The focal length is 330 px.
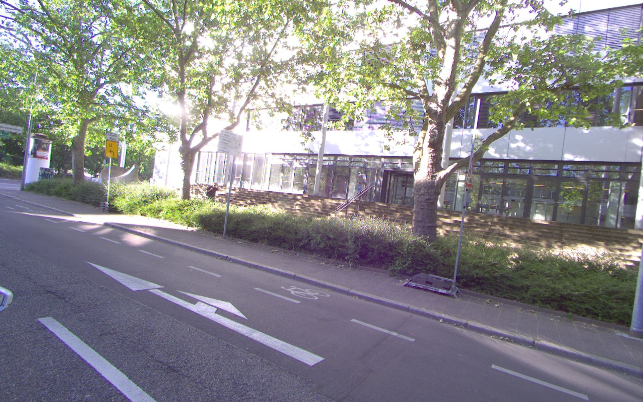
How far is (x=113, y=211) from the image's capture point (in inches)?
595

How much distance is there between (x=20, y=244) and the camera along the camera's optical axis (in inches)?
272

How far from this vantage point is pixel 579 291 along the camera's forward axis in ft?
21.6

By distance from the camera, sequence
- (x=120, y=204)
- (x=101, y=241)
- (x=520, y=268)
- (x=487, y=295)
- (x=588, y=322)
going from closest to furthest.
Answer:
(x=588, y=322) < (x=487, y=295) < (x=520, y=268) < (x=101, y=241) < (x=120, y=204)

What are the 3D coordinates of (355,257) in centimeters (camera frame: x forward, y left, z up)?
(886, -88, -123)

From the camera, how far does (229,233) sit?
37.9ft

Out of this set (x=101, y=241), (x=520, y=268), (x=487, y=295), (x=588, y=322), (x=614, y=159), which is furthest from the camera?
(x=614, y=159)

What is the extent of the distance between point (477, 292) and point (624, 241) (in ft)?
29.9

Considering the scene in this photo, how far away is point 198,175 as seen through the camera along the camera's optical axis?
33103mm

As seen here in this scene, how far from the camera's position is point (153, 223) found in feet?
42.7

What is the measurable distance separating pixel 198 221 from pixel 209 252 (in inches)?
149

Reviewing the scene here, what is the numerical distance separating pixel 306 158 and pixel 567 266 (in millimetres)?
20319

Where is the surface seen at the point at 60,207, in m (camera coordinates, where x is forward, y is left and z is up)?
(15.47, 12.28, 0.12)

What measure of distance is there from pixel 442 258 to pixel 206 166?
94.1 ft

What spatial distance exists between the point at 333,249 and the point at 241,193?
14.5 meters

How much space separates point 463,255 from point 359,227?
8.82 ft

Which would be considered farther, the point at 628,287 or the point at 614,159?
the point at 614,159

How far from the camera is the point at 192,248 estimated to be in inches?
369

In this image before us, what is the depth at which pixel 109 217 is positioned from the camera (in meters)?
13.5

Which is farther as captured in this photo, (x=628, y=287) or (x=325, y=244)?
(x=325, y=244)

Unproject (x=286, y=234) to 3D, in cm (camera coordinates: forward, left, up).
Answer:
(1041, 113, -74)

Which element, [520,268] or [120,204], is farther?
[120,204]

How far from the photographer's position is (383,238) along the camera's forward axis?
28.9 feet
